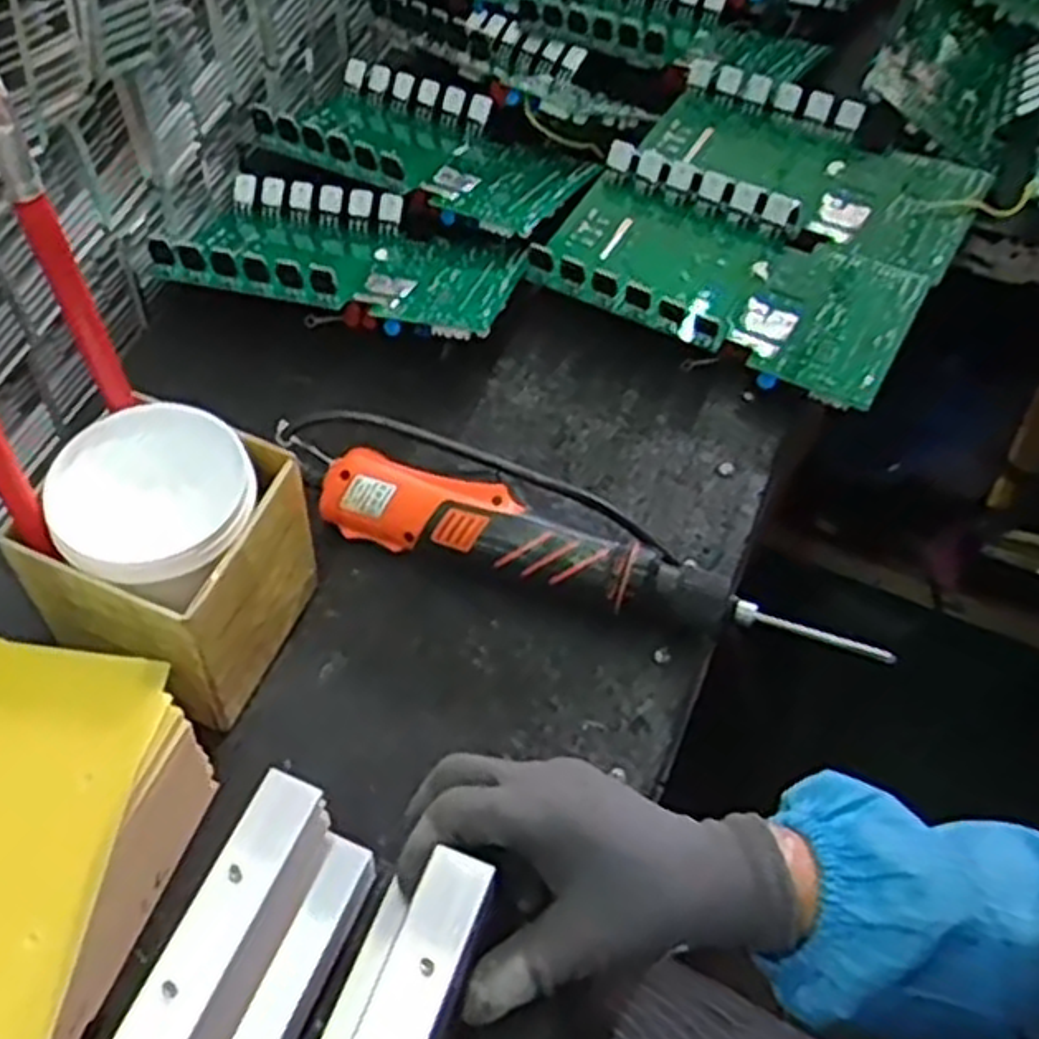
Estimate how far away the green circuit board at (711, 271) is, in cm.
67.2
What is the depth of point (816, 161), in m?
0.70
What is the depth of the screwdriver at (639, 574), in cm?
55.8
